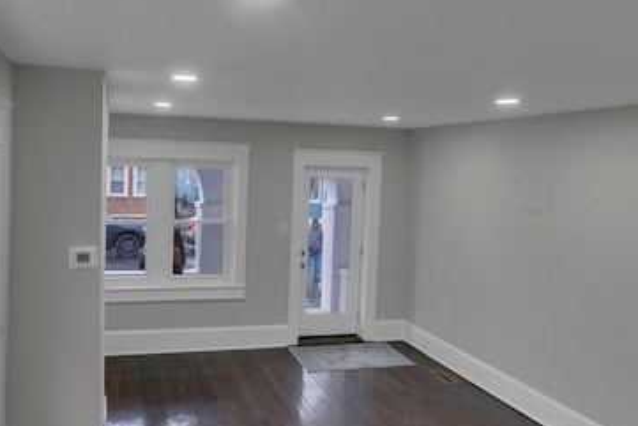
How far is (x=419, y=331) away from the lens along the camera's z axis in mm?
6003

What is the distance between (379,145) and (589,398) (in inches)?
118

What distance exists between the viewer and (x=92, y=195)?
2.55 metres

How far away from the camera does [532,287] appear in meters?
4.50

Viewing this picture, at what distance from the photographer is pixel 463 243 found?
5.31 meters

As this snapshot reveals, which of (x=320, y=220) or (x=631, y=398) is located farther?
(x=320, y=220)

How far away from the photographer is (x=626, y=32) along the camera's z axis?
181 centimetres

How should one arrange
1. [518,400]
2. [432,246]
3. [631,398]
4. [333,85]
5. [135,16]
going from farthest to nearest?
[432,246] > [518,400] > [631,398] > [333,85] > [135,16]

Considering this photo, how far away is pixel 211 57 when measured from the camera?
7.36 ft

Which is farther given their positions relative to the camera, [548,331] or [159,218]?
[159,218]

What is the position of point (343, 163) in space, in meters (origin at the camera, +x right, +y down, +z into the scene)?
(0.23, -0.52, 5.86)

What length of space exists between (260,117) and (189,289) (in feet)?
5.95

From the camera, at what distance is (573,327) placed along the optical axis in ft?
13.6

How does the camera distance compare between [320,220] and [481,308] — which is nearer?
[481,308]

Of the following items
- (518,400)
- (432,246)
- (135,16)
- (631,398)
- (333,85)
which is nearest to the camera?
(135,16)

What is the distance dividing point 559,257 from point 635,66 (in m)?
2.14

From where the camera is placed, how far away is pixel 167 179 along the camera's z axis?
5213 mm

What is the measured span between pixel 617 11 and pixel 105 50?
1727mm

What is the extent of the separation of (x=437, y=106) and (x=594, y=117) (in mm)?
1025

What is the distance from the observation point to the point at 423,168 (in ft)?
19.4

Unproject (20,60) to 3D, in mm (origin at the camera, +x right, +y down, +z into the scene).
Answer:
(-1346, -685, 2312)

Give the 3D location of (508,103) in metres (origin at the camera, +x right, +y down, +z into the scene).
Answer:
(1.17, -0.70, 3.68)

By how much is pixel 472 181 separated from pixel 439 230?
700 mm
